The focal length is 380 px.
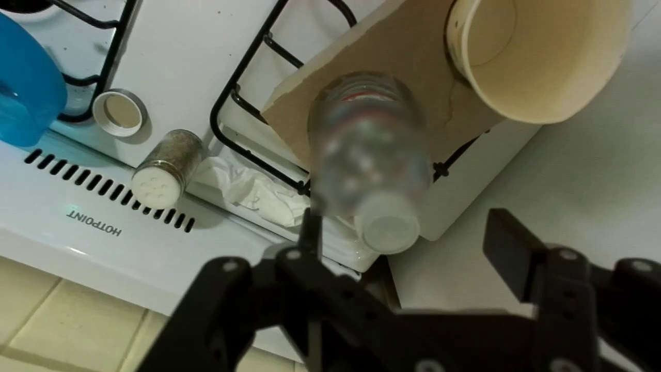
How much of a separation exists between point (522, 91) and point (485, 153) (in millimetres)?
178

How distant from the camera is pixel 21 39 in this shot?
0.29 m

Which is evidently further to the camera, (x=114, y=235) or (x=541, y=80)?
(x=114, y=235)

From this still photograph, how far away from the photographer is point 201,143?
39.2 centimetres

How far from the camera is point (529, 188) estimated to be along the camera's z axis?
39.0cm

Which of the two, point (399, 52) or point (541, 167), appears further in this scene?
point (541, 167)

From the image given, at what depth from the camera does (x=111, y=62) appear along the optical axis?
0.35 m

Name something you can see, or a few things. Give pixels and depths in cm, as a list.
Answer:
- box [418, 57]: 24.8 cm
- blurred bottle [372, 150]: 18.6 cm

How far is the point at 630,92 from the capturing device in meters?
0.34

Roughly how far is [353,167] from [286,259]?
7.9 centimetres

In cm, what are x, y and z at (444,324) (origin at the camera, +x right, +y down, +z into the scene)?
(2.7, 3.3, 9.2)

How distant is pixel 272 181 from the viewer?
415 mm

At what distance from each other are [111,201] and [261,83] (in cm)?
18.5

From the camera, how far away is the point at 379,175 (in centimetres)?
17.8

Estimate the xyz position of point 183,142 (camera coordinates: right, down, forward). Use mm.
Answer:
(-144, -43, 365)

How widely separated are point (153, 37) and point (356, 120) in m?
0.25

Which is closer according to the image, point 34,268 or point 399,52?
point 399,52

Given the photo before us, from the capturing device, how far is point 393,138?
0.19m
